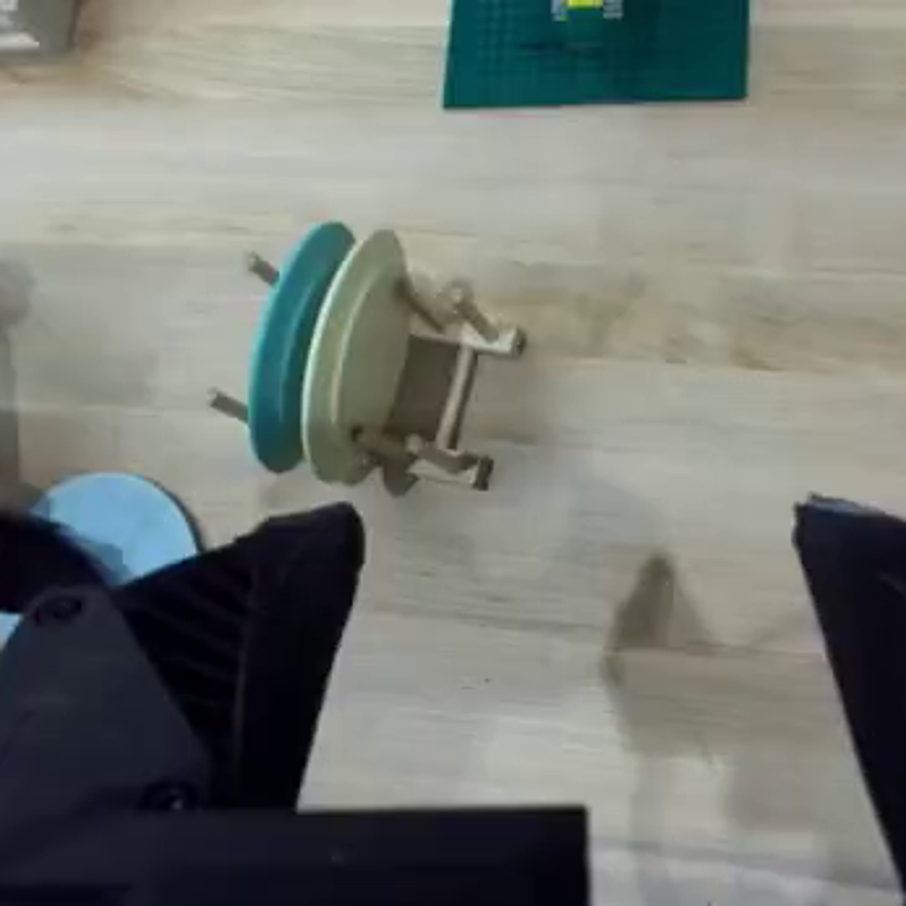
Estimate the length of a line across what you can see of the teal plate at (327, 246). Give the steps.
Real span ~ 10.3 cm
Opposite edges: (263, 463), (321, 225)
Apparent span = sqrt((321 - 263)**2 + (463 - 225)**2) = 245 px
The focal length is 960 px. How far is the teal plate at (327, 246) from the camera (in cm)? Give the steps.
Distance from the camera = focal length * real span / apparent span = 960 * 10.3 / 245 = 40.4 cm
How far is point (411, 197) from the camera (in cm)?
51.2
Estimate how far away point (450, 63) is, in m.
0.521
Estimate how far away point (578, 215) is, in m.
0.493
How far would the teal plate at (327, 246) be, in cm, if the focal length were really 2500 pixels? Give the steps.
Distance from the camera = focal length * real span / apparent span = 2500 * 10.3 / 245 = 105.1 cm
